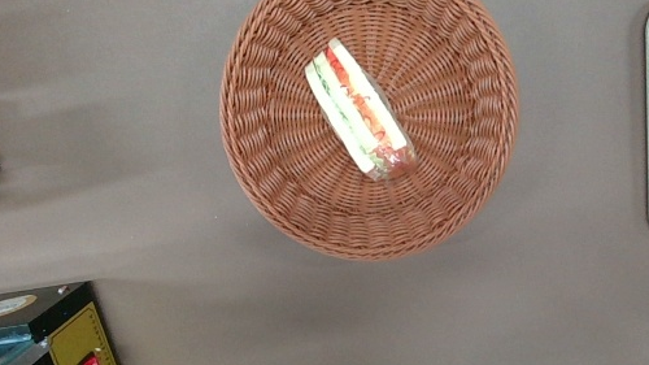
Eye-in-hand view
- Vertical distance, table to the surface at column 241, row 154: 5.0 centimeters
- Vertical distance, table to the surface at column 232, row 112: 5.6 centimeters
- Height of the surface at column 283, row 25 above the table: 3.3 centimeters
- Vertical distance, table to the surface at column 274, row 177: 2.8 centimeters
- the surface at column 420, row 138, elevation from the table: 1.6 centimeters
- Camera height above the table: 56.3 centimeters
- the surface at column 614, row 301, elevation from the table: 0.0 centimeters
